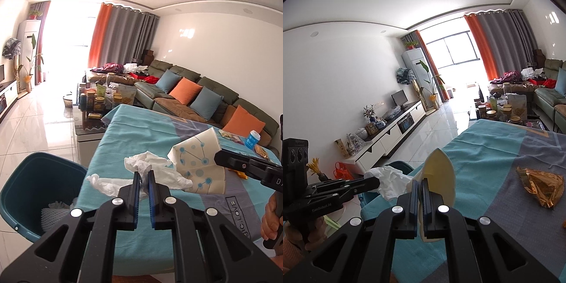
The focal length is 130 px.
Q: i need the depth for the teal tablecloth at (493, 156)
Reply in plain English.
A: It's about 0.26 m away.
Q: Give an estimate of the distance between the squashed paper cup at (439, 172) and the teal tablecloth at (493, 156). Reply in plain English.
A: That's roughly 0.19 m.
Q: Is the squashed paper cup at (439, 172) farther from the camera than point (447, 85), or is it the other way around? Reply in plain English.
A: I think point (447, 85).
